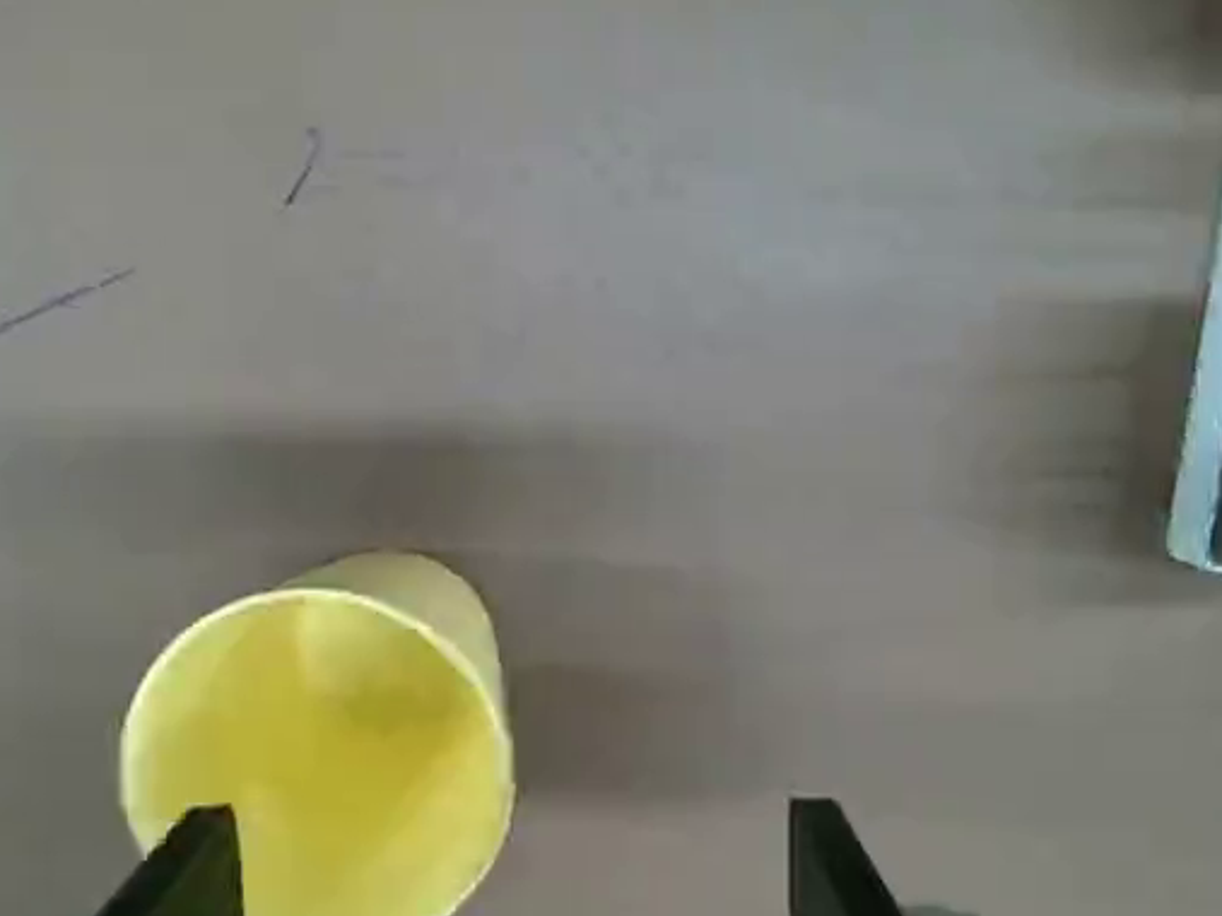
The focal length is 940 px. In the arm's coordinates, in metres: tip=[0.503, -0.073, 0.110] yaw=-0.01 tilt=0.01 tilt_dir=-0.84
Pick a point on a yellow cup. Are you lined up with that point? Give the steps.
Yellow cup: pixel (316, 750)
Going straight down, the gripper lands at: (542, 627)
Offset right in the image: about -0.058 m
Offset up in the image: about -0.026 m
Image right, in the arm's axes = (cos(yaw), sin(yaw)) = (cos(-0.01), sin(-0.01)) = (1.000, -0.010)
Image up, in the arm's axes = (-sin(yaw), cos(yaw)) = (0.010, 1.000)
Move = offset right * image right + offset up * image up = -0.058 * (1.000, -0.010) + (-0.026) * (0.010, 1.000) = (-0.058, -0.025) m
Goal = tip + move = (0.503, -0.073) + (-0.058, -0.025) = (0.445, -0.098) m
Distance to move = sqrt((-0.058)^2 + (-0.025)^2) = 0.063 m
Lined up (within 0.02 m)? 0.063 >= 0.02, so no
